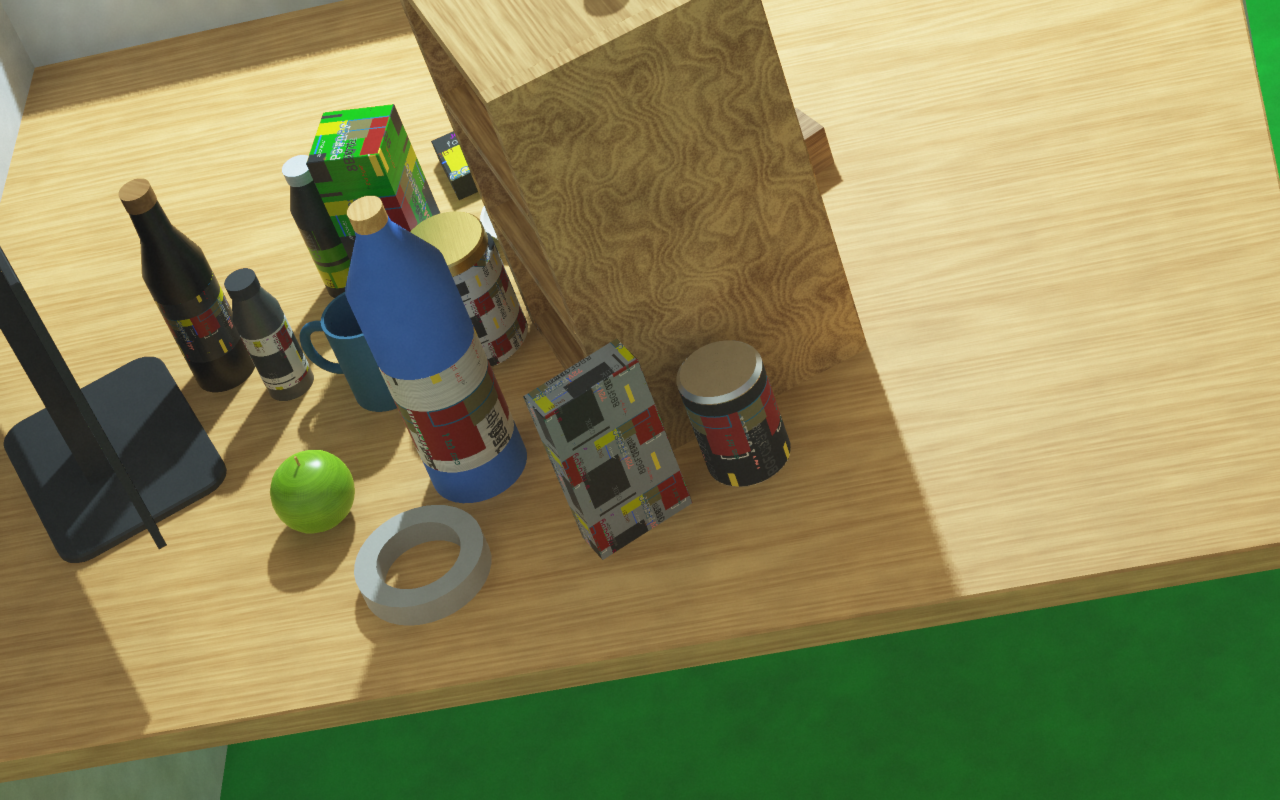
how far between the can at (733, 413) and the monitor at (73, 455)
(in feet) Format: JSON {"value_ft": 2.1}
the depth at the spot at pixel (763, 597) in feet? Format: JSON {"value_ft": 8.1}
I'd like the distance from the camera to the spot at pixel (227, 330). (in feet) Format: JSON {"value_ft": 9.2}
